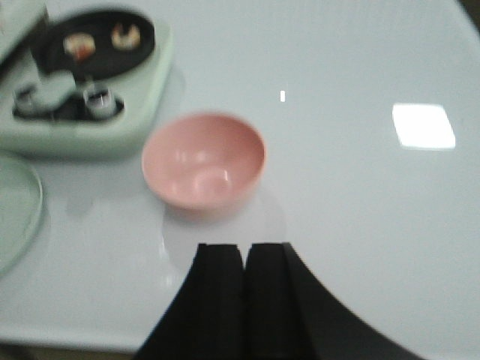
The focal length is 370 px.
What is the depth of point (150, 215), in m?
0.417
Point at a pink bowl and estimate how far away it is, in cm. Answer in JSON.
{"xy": [204, 160], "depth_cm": 45.1}
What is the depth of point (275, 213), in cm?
41.4
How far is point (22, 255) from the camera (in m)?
0.385
